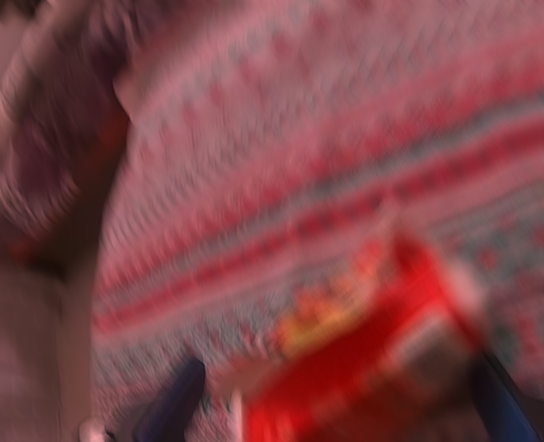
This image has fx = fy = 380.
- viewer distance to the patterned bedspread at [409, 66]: 16.2cm.
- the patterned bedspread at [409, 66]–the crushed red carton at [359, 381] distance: 14.3cm.
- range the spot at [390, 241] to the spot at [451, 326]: 3.6cm.
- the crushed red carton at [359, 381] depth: 9.1cm.
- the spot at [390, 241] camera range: 11.3cm.
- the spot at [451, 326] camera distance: 8.4cm.
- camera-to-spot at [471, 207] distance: 12.4cm.
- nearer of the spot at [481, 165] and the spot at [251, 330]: The spot at [481, 165].
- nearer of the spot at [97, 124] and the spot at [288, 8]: The spot at [288, 8].
